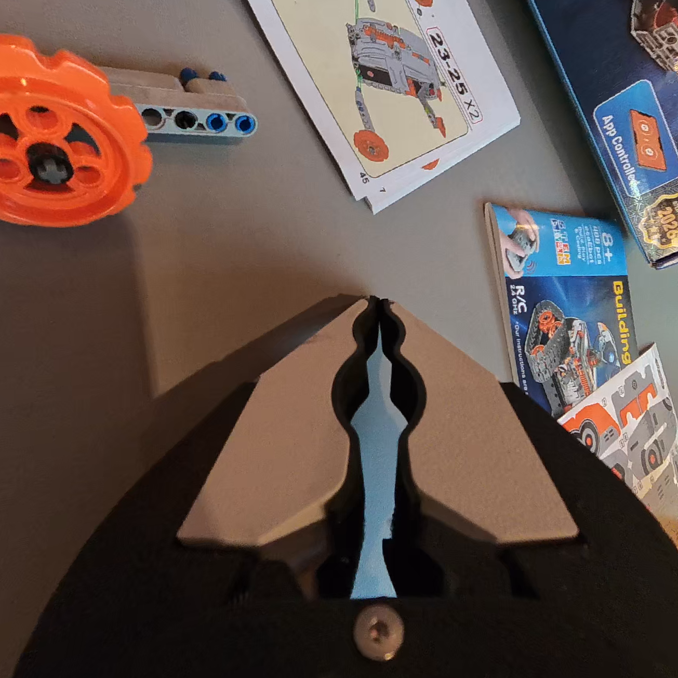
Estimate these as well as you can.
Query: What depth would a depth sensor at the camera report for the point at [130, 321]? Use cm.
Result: 11.7
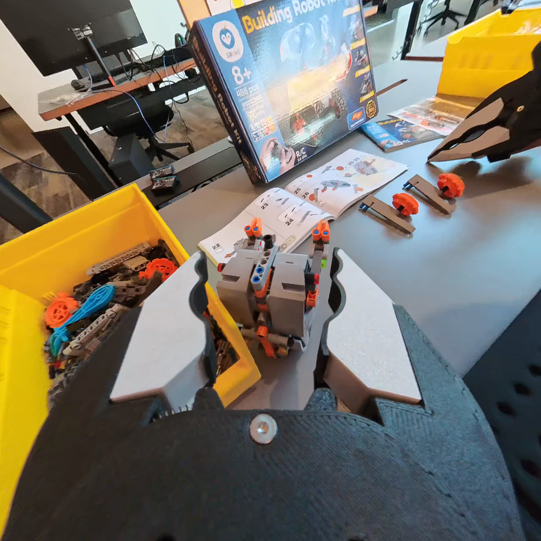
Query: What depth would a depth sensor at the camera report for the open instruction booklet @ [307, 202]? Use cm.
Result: 37.1
